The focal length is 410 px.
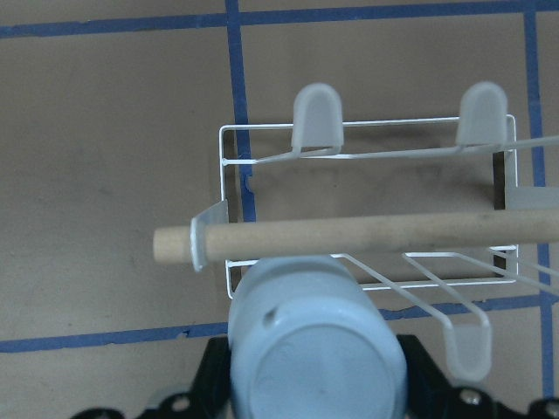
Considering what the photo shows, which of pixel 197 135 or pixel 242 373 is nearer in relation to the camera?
pixel 242 373

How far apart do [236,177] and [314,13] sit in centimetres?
14.0

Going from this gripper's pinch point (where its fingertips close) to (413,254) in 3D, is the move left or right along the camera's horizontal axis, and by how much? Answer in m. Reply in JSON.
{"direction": "right", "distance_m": 0.094}

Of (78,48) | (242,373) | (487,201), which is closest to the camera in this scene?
(242,373)

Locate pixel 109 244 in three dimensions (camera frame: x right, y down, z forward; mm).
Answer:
(-133, 27, 314)

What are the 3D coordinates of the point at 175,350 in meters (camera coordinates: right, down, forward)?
(-0.084, 0.111, 0.321)

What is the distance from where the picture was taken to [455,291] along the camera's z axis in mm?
330

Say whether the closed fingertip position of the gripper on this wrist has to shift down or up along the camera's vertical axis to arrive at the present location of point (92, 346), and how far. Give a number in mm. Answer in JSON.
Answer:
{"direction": "down", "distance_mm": 49}

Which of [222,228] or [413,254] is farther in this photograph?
[413,254]

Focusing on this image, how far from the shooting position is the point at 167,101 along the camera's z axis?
0.31 meters

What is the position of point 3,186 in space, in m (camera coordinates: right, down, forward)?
(-0.211, -0.018, 0.307)

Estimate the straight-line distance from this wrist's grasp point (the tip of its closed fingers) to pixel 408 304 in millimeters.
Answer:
193

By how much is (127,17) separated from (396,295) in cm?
30.0

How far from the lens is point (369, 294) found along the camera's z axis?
327 millimetres

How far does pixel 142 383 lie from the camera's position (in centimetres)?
32.1

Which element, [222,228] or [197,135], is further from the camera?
[197,135]

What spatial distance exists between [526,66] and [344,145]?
160mm

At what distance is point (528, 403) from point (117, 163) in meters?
0.39

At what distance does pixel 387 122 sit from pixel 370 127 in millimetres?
13

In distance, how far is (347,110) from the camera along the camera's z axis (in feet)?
1.04

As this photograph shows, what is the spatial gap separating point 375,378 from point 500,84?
285 millimetres

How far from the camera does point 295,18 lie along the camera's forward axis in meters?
0.31

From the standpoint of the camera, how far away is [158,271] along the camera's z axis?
0.32m

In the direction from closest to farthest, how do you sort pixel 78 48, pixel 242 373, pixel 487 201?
pixel 242 373 < pixel 78 48 < pixel 487 201

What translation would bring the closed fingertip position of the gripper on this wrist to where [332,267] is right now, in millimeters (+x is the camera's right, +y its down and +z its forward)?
(11, -32, 18)

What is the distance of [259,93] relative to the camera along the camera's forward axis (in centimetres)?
31.3

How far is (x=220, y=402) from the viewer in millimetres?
131
